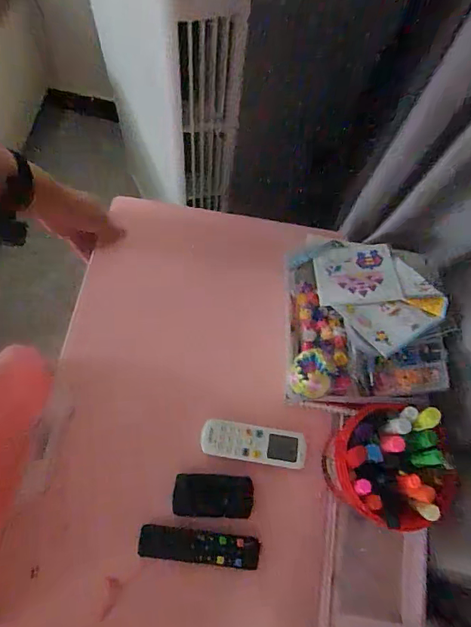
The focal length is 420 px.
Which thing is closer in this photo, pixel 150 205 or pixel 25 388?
pixel 25 388

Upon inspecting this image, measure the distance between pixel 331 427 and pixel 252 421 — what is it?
0.113 meters

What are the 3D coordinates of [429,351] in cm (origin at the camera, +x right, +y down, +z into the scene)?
(26.2, 5.3, 57.3)

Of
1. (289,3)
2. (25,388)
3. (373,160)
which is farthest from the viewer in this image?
(373,160)

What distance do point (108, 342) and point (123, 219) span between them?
0.670ft

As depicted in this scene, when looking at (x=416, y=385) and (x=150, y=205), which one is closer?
(x=416, y=385)

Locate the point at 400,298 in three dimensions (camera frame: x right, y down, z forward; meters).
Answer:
(0.221, -0.020, 0.567)

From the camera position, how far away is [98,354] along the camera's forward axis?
64.1cm

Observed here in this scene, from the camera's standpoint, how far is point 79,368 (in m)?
0.624

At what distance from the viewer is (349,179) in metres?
0.732

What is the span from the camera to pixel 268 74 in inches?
24.67

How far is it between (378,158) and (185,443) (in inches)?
20.92

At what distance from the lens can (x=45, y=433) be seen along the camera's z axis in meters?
0.577

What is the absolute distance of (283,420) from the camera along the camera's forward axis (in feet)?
1.956

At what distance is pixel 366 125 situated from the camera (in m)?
0.650

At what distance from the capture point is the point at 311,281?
0.637 m

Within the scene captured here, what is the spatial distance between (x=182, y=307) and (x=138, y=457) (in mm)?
242

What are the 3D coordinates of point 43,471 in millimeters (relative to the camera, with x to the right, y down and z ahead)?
(-257, 212, 558)

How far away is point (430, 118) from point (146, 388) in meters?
0.560

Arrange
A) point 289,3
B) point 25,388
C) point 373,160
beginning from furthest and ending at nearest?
point 373,160
point 25,388
point 289,3

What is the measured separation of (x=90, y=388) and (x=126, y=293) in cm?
16.4

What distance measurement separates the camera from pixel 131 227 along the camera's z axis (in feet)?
2.297

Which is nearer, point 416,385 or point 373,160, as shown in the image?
point 416,385
